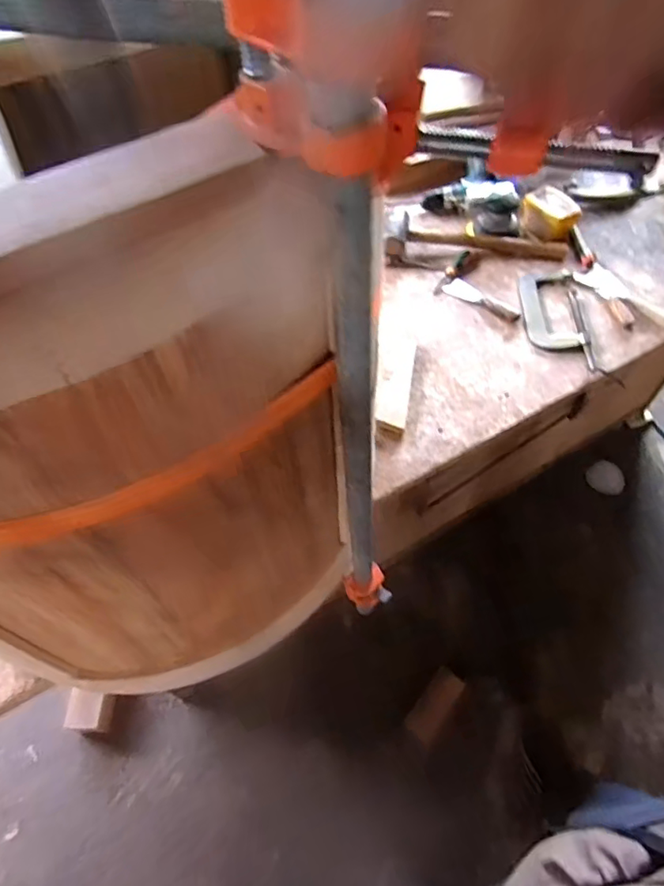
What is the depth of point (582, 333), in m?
0.978
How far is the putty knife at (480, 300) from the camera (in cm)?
103.1
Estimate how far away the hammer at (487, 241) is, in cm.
110.1
